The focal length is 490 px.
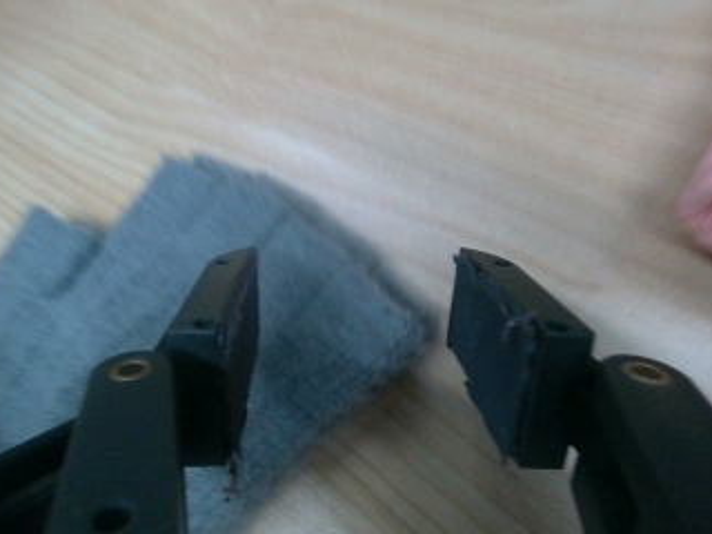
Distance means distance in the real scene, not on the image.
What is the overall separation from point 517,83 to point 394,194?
0.05 m

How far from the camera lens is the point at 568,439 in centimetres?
7.7

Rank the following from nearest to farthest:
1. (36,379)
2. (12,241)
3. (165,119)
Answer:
1. (36,379)
2. (12,241)
3. (165,119)

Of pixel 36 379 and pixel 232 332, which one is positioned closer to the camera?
pixel 232 332

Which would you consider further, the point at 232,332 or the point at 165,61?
the point at 165,61

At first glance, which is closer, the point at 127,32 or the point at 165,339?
the point at 165,339

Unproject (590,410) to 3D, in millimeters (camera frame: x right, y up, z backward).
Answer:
(33, -20, -71)

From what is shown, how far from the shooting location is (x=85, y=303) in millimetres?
128

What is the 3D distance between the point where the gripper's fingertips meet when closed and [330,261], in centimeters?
0.9

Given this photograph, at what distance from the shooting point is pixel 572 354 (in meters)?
0.07

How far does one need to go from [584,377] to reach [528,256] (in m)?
0.06

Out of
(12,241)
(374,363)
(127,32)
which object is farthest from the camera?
(127,32)

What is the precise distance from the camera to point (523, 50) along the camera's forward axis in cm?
16.0

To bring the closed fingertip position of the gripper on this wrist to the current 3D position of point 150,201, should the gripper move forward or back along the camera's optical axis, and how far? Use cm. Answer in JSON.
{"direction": "forward", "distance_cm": 3.0}

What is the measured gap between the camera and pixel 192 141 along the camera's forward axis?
0.16m

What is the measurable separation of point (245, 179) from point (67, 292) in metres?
0.06

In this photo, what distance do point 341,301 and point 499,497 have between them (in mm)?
58

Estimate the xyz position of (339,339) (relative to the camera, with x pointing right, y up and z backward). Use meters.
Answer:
(-0.004, -0.015, -0.101)

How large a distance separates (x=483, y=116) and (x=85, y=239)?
128 mm

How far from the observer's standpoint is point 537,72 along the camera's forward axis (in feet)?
0.51

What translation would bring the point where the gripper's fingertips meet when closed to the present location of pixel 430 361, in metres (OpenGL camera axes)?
(0.021, -0.018, -0.013)

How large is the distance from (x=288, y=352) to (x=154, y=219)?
0.215ft

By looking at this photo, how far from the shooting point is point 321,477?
119mm

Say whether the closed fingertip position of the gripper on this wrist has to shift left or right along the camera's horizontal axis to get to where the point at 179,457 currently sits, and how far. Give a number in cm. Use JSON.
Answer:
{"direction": "left", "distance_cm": 1.7}

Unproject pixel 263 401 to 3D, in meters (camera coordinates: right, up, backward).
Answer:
(-0.019, -0.028, -0.100)

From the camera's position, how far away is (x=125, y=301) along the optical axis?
125mm

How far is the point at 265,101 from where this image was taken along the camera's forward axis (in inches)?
6.55
